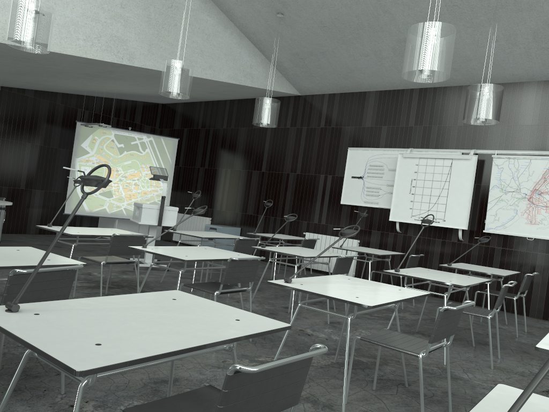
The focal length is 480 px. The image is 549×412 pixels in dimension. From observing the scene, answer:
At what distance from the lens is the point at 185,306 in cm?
199

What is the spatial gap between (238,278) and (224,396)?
2.41 metres

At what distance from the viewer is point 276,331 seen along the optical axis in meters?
1.79

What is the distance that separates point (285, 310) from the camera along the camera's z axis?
16.9 ft

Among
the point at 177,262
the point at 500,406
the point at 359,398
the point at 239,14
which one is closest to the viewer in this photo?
the point at 500,406

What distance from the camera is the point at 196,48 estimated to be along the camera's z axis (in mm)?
6941

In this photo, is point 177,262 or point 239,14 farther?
point 239,14

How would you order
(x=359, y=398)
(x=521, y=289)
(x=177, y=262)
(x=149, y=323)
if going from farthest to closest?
(x=521, y=289), (x=177, y=262), (x=359, y=398), (x=149, y=323)

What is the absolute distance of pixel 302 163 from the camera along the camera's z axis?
29.2ft

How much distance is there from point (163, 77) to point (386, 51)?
3.44 metres

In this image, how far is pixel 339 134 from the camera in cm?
847

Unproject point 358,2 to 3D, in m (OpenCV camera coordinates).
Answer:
(1.10, -2.67, 6.25)

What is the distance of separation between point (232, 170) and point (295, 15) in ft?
12.6

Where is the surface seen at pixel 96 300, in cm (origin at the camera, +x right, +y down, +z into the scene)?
(-72, 38, 191)

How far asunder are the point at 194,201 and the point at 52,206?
9.40 ft

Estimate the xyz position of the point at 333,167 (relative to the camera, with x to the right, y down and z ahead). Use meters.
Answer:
(1.05, -0.68, 8.48)

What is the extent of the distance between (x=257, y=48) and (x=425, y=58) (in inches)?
191

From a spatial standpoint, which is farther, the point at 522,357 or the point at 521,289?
the point at 521,289

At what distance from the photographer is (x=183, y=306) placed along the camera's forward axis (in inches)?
78.1

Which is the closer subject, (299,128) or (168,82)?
(168,82)

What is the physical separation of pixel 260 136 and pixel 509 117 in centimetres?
456

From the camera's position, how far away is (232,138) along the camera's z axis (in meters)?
10.0

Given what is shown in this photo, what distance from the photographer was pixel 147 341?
4.80 feet
